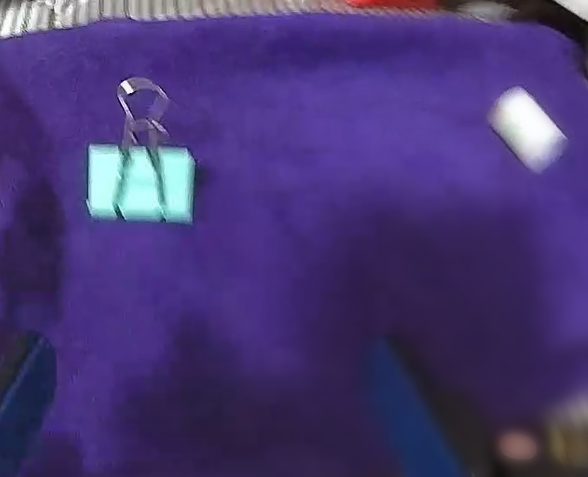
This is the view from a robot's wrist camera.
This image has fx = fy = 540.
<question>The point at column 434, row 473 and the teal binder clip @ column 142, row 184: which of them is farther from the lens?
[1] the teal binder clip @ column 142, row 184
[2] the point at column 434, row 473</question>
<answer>[1] the teal binder clip @ column 142, row 184</answer>
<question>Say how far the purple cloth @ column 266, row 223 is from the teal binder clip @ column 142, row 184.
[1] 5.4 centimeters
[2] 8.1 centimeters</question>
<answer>[1] 5.4 centimeters</answer>
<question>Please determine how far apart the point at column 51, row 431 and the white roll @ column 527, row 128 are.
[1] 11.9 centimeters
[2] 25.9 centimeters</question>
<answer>[2] 25.9 centimeters</answer>
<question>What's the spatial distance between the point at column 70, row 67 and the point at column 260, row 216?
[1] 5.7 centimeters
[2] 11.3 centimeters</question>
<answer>[2] 11.3 centimeters</answer>
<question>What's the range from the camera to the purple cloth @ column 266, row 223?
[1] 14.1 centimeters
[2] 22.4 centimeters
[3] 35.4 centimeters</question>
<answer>[2] 22.4 centimeters</answer>
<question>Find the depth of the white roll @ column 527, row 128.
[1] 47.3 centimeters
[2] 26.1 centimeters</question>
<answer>[2] 26.1 centimeters</answer>
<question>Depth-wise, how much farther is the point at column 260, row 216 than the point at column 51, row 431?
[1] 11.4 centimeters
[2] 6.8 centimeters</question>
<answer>[2] 6.8 centimeters</answer>
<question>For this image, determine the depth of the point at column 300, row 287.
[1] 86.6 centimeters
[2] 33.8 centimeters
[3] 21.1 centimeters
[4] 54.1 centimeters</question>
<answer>[3] 21.1 centimeters</answer>
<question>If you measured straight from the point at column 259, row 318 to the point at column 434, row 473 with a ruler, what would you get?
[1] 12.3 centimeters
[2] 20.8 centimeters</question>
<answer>[1] 12.3 centimeters</answer>
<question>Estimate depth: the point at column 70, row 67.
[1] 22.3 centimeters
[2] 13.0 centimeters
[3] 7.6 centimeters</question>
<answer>[1] 22.3 centimeters</answer>
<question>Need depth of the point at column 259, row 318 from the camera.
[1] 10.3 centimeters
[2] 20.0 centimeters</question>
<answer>[2] 20.0 centimeters</answer>
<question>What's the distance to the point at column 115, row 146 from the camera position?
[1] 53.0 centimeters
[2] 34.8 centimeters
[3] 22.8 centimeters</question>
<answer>[3] 22.8 centimeters</answer>
